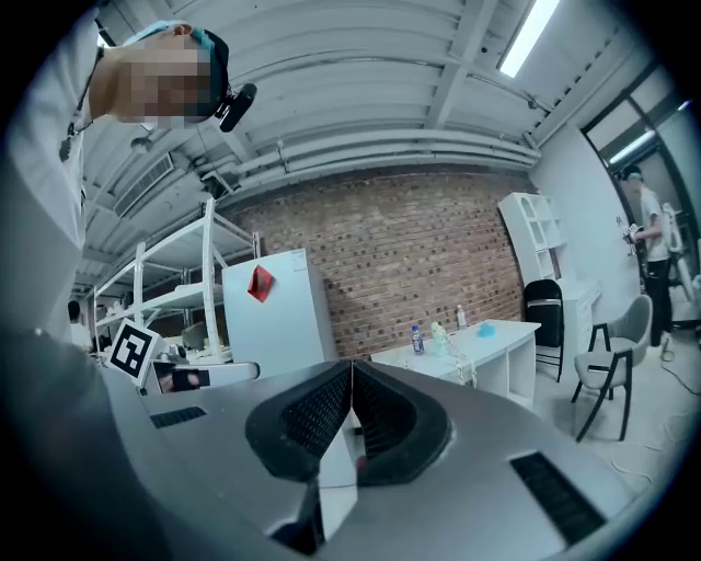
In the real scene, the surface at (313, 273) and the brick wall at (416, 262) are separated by 0.92 metres, point to point.
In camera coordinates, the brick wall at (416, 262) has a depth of 1.41 metres.
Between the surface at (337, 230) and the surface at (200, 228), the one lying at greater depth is the surface at (337, 230).
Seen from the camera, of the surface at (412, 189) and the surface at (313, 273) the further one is the surface at (412, 189).
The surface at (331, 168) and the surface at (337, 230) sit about 0.61 metres from each other.
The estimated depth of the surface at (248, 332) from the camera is 0.76 metres.
